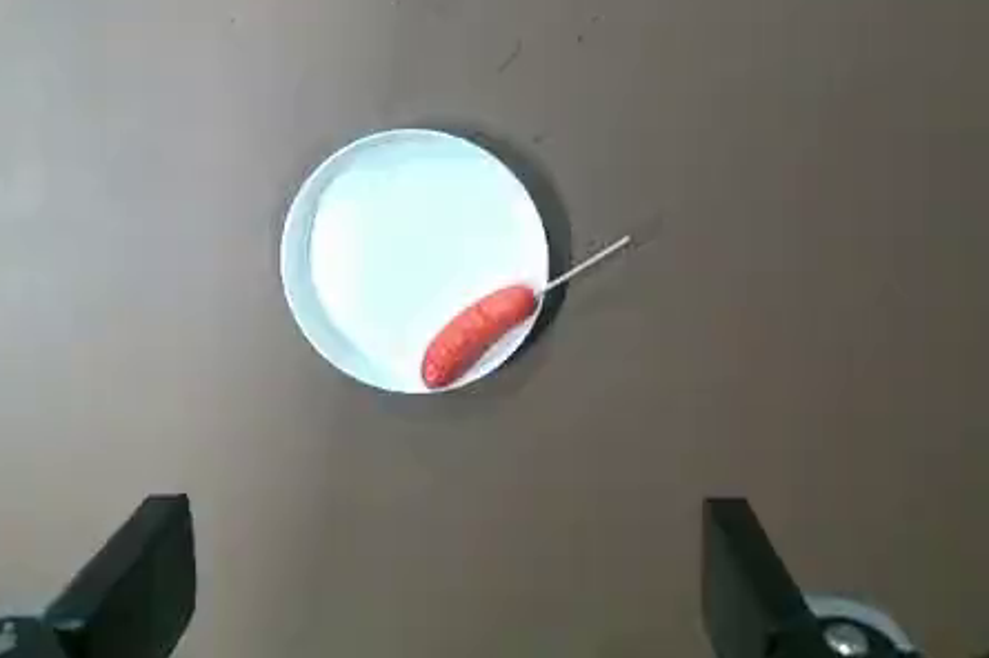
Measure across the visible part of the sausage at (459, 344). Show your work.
Physical size ≈ 9.2 cm
Opposite edges: (423, 376), (525, 287)
Size in the image = √((525 − 423)² + (376 − 287)²) = 135 px
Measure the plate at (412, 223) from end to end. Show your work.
Physical size ≈ 18.0 cm
Opposite edges: (309, 339), (498, 161)
Size in the image = √((498 − 309)² + (339 − 161)²) = 260 px
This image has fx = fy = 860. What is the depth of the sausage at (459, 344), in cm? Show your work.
Distance = focal length × physical size ÷ size in the image = 860 × 9.2 ÷ 135 = 58.6 cm
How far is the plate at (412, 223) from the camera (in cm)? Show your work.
Distance = focal length × physical size ÷ size in the image = 860 × 18.0 ÷ 260 = 59.5 cm
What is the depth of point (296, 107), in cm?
59.4
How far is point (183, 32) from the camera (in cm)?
59.0
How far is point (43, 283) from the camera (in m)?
0.616
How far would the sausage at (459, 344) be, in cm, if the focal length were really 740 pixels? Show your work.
Distance = focal length × physical size ÷ size in the image = 740 × 9.2 ÷ 135 = 50.4 cm
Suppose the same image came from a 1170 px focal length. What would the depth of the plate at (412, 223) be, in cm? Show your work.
Distance = focal length × physical size ÷ size in the image = 1170 × 18.0 ÷ 260 = 81.0 cm
